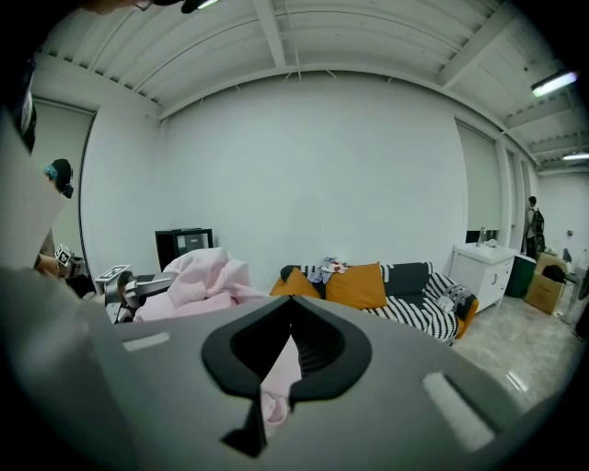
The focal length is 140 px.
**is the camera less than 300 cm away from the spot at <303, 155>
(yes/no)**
yes

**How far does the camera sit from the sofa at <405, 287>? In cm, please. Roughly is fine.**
approx. 111 cm

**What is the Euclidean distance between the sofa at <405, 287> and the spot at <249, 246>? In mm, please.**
approx. 1629 mm

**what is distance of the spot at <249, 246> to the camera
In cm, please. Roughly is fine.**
approx. 137 cm

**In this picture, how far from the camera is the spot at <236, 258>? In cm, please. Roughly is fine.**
approx. 141 cm

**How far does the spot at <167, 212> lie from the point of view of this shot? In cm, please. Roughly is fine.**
approx. 152 cm

